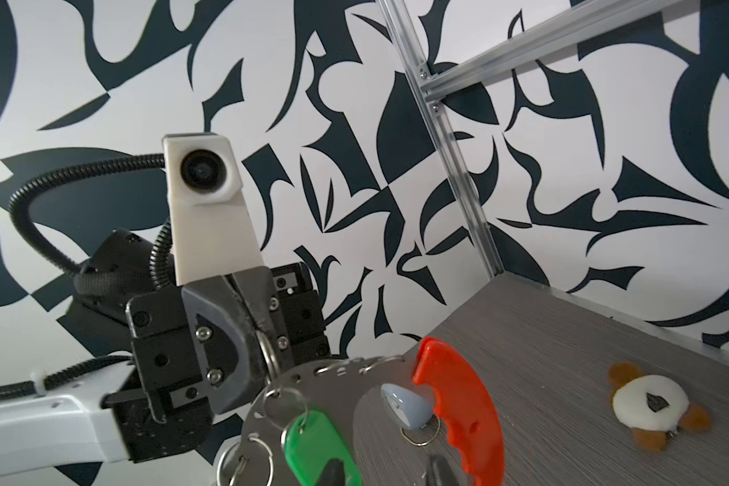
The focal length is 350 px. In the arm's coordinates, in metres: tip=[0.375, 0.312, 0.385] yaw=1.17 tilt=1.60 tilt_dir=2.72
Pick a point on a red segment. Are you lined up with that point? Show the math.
Red segment: pixel (458, 421)
Spot straight below the gripper: below the image
Error right in the image ≈ 0.018 m
Error up in the image ≈ 0.030 m
Image right, in the arm's axes = (cos(yaw), sin(yaw)) = (cos(1.17), sin(1.17)) = (0.390, 0.921)
Image up, in the arm's axes = (-sin(yaw), cos(yaw)) = (-0.921, 0.390)
Move = error right * image right + error up * image up = 0.018 * (0.390, 0.921) + 0.030 * (-0.921, 0.390) = (-0.021, 0.028) m
Goal = tip + move = (0.375, 0.312) + (-0.021, 0.028) = (0.354, 0.340) m
Length of the move = sqrt((-0.021)^2 + 0.028^2) = 0.035 m
Lined up (within 0.02 m)? 0.035 >= 0.02, so no
